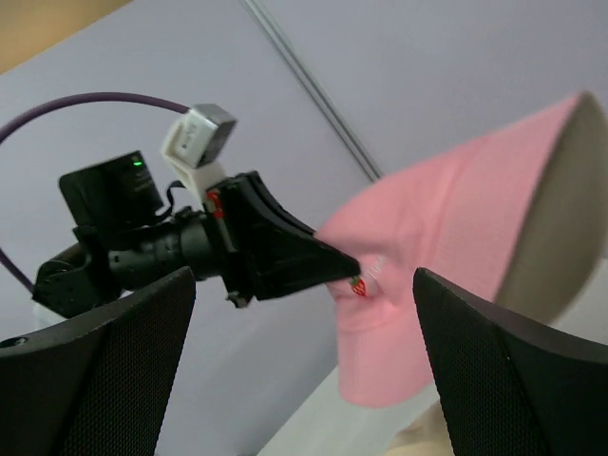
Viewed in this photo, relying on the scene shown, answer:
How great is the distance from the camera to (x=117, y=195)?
0.296m

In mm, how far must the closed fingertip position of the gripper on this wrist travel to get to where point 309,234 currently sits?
158

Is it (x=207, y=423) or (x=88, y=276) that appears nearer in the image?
(x=88, y=276)

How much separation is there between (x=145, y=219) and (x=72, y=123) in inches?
23.05

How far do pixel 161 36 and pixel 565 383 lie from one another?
951 mm

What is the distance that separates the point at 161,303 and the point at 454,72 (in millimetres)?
655

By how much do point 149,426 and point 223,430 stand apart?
87.9 centimetres

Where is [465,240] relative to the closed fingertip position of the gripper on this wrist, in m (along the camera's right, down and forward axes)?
(0.097, -0.010, 0.076)

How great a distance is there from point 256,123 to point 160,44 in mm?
265

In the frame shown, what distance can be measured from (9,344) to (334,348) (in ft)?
3.143

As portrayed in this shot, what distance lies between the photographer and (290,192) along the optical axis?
0.931 metres

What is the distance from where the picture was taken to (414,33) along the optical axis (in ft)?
2.071

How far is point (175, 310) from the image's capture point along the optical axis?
0.418 feet

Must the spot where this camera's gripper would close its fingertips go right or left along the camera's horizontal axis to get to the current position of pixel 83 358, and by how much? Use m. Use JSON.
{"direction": "left", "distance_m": 0.045}

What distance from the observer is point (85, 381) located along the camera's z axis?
0.077 m

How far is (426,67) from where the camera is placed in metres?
0.661

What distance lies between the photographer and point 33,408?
2.47 inches

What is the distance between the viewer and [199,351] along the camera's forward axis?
846mm

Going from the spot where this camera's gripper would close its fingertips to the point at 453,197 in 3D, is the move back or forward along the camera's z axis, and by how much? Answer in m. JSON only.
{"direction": "forward", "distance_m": 0.084}

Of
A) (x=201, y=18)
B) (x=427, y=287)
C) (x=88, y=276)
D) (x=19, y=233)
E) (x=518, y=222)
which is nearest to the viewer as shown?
(x=427, y=287)

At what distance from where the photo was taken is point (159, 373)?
0.113 m

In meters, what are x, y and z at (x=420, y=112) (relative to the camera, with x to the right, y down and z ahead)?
(0.224, -0.235, 0.739)

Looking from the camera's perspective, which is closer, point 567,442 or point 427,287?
point 567,442

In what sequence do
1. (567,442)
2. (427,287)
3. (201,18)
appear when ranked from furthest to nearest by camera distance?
(201,18) > (427,287) > (567,442)

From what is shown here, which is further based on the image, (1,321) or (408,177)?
(1,321)

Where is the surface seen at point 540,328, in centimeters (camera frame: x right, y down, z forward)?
(5.6, 2.4, 8.8)

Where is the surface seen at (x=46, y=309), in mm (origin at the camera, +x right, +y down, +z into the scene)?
(-243, 73, 340)
